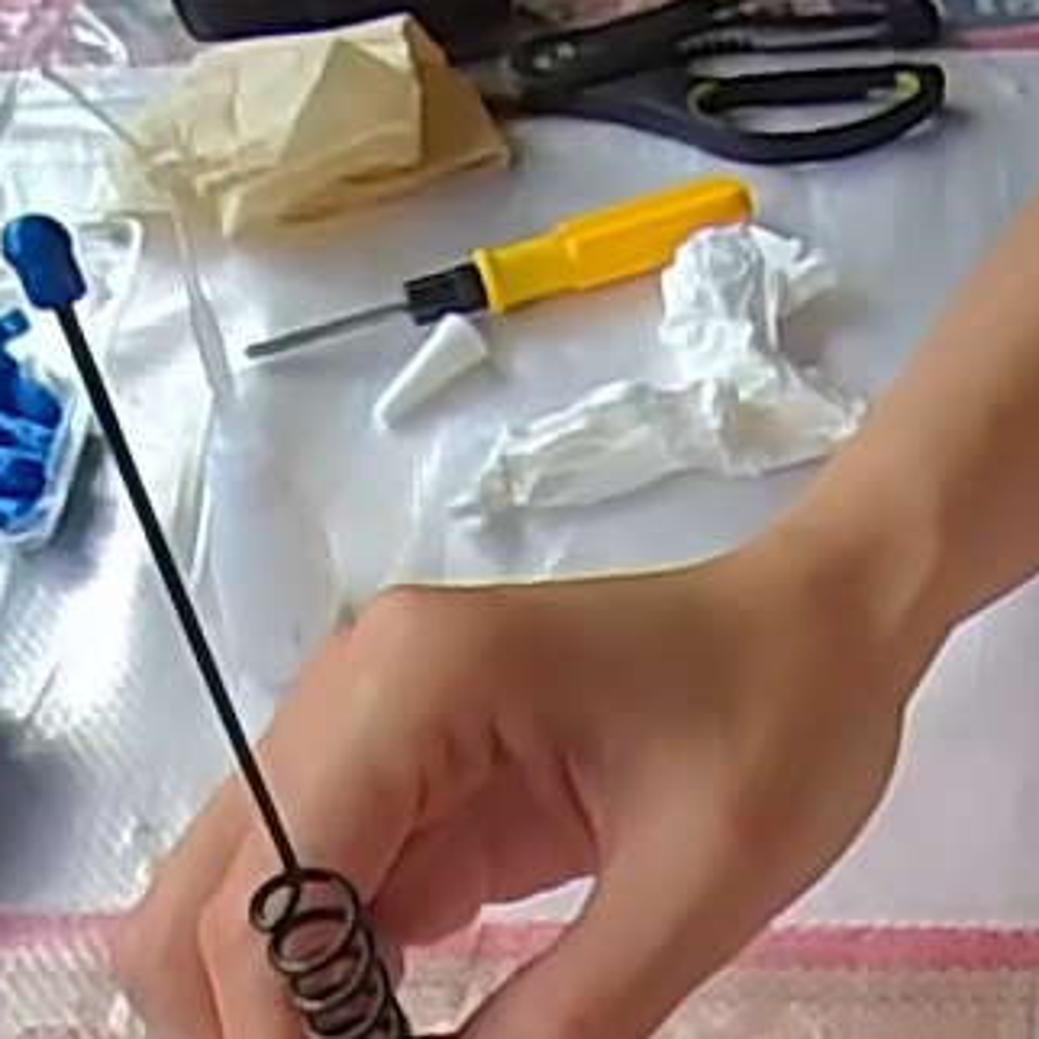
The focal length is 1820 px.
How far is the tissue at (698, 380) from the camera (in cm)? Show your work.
Edges: (459, 493), (859, 416)
Real span across the line of sight ~ 10.5 cm
Span in pixels = sqrt((859 - 459)**2 + (493 - 416)**2) = 407 px
Depth = focal length * real span / span in pixels = 1820 * 10.5 / 407 = 47.0 cm
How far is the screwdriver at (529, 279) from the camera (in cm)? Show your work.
Edges: (248, 359), (753, 200)
Real span across the line of sight ~ 14.6 cm
Span in pixels = sqrt((753 - 248)**2 + (359 - 200)**2) = 529 px
Depth = focal length * real span / span in pixels = 1820 * 14.6 / 529 = 50.2 cm
